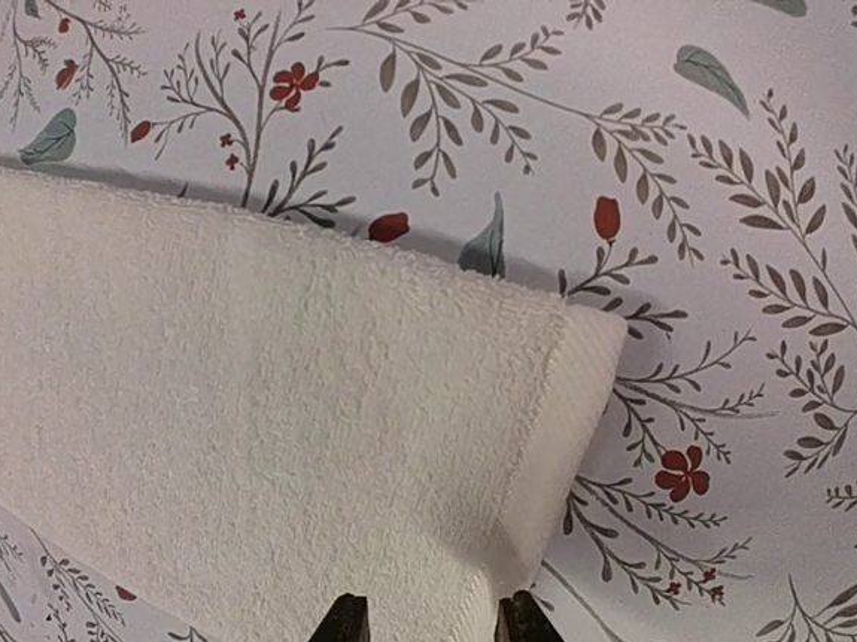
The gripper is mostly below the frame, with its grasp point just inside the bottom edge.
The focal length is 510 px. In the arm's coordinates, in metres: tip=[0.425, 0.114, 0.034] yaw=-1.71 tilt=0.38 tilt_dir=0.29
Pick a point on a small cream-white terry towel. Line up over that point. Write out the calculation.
Small cream-white terry towel: at (263, 417)
Going straight down, the gripper lands at: (447, 560)
Gap right in the image ≈ -0.045 m
Gap up in the image ≈ 0.035 m
Image right, in the arm's axes = (cos(yaw), sin(yaw)) = (cos(-1.71), sin(-1.71)) = (-0.139, -0.990)
Image up, in the arm's axes = (-sin(yaw), cos(yaw)) = (0.990, -0.139)
Move = gap right × image right + gap up × image up = -0.045 × (-0.139, -0.990) + 0.035 × (0.990, -0.139) = (0.041, 0.040) m
Goal = tip + move = (0.425, 0.114) + (0.041, 0.040) = (0.466, 0.154) m
Distance to move = √(0.041² + 0.040²) = 0.057 m
Lined up before moving (within 0.02 m)? 0.057 ≥ 0.02, so no
